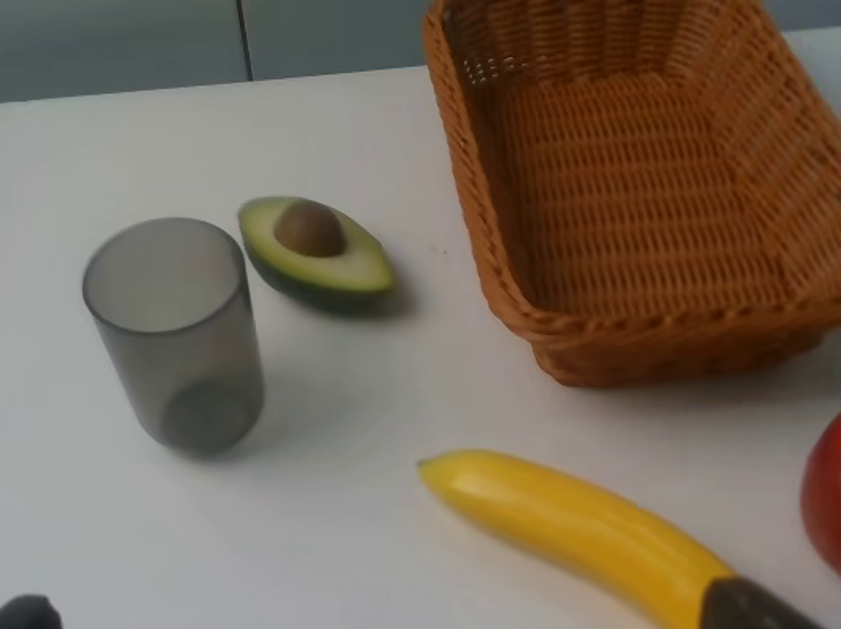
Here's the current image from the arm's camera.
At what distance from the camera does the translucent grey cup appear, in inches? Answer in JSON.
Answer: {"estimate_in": 15.2}
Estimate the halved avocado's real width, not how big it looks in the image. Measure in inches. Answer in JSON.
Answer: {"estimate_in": 2.0}
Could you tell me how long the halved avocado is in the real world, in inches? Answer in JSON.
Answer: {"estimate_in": 3.5}
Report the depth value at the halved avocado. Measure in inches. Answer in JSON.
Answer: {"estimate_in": 19.6}
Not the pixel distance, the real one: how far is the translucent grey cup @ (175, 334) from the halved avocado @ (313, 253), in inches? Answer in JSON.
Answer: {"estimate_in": 5.2}
